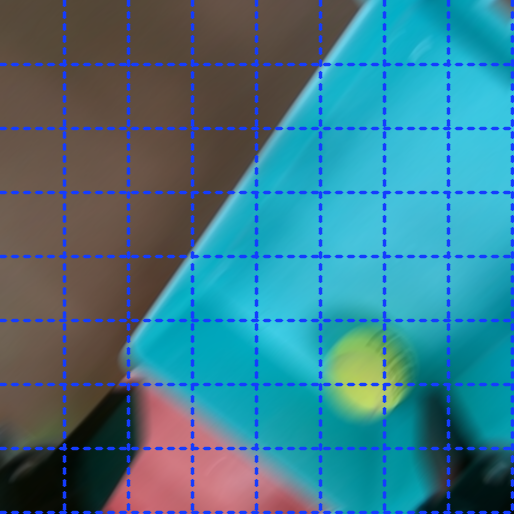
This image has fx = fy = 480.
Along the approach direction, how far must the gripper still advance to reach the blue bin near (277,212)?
0.215 m
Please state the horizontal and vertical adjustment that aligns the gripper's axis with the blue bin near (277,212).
Left: 0.018 m / up: 0.045 m
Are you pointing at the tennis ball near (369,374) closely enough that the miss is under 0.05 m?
No
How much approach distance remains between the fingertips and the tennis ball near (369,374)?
0.175 m
